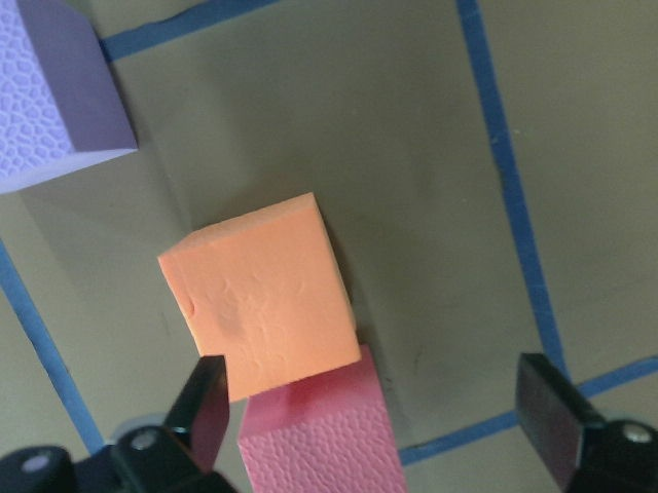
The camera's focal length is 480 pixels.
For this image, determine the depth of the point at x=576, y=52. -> Approximately 222 millimetres
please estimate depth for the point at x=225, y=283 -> Approximately 167 millimetres
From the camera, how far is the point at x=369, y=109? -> Approximately 219 millimetres
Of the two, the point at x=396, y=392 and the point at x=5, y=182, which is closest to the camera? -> The point at x=5, y=182
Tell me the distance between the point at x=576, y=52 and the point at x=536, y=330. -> Approximately 136 millimetres
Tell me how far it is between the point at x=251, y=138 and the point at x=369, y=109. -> Approximately 55 millimetres
